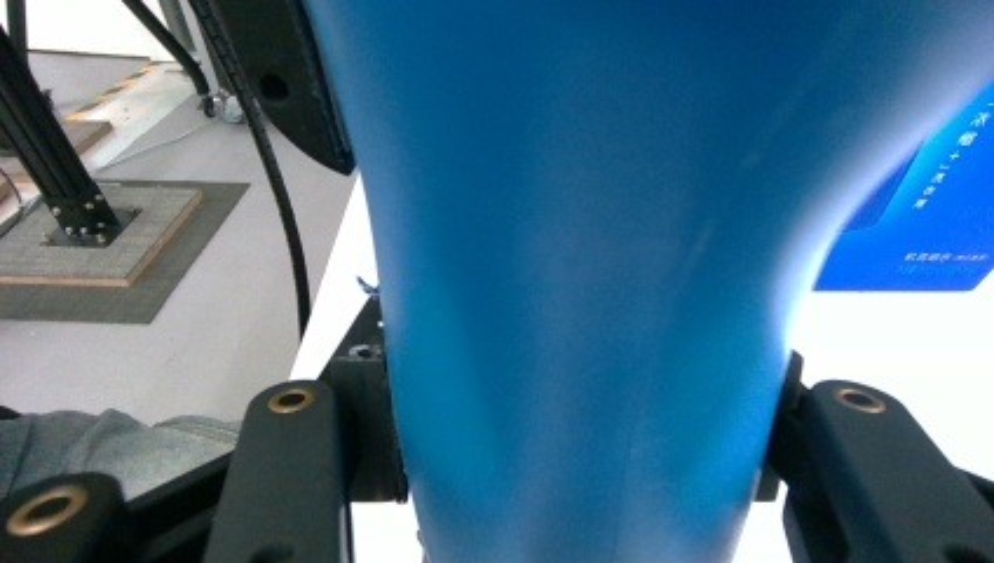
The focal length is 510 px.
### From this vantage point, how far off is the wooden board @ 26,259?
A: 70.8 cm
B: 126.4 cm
B: 126.4 cm

